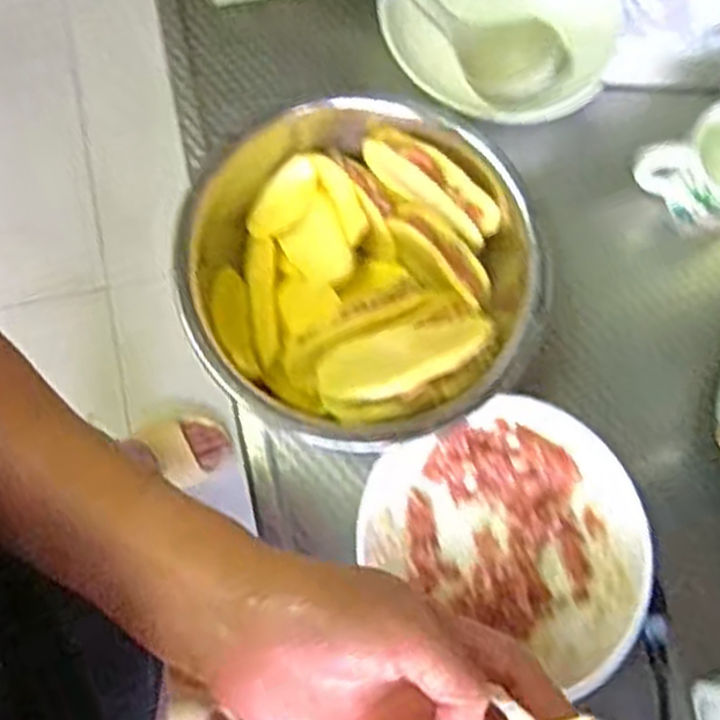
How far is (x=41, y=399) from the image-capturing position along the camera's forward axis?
0.370 metres

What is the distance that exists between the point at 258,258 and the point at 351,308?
7.9 centimetres

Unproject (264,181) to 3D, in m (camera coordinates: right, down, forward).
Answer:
(-0.068, -0.127, 0.614)

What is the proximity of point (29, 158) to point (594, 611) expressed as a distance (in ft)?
4.681

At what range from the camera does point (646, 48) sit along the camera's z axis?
2.116 feet

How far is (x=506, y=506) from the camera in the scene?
0.603 meters

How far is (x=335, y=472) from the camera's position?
613 millimetres

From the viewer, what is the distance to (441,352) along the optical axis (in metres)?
0.551

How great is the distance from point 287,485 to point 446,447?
0.115m

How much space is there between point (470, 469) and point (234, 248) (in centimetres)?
22.8

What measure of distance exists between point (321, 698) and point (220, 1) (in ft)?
1.769

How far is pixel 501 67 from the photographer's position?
63.9 centimetres

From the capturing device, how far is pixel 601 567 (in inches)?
23.41

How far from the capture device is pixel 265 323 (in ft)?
2.007

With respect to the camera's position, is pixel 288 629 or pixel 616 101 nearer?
pixel 288 629

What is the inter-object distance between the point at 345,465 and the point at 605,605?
0.613 feet

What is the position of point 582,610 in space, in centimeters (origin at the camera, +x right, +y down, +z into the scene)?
(14.2, 15.8, 59.4)

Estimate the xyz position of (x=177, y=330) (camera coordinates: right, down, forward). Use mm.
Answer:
(-295, -49, 1418)

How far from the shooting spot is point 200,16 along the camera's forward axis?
0.683 m

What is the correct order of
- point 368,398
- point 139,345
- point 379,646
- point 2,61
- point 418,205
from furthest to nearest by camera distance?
point 2,61, point 139,345, point 418,205, point 368,398, point 379,646

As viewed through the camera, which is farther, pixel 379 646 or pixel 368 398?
pixel 368 398

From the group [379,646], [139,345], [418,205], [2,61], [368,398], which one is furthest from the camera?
[2,61]
